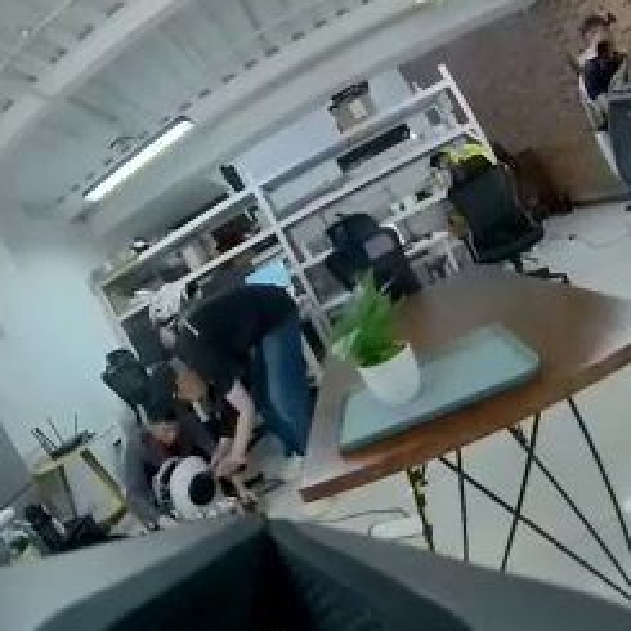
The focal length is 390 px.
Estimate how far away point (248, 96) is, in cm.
338.5
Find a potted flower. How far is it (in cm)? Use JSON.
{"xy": [390, 372], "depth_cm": 57.8}
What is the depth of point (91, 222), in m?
4.259
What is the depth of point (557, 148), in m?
4.086
